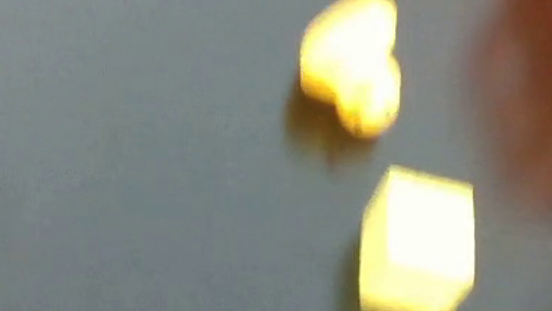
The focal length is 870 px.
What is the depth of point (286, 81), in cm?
43.0
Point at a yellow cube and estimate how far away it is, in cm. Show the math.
Position in the image: (419, 221)
Edges: (361, 242), (474, 250)
Span in the image = √((474 − 361)² + (250 − 242)²) = 113 px
Actual span ≈ 4.8 cm
Depth = focal length × actual span ÷ span in the image = 870 × 4.8 ÷ 113 = 37.0 cm
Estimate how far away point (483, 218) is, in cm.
40.9
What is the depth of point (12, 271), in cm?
34.4
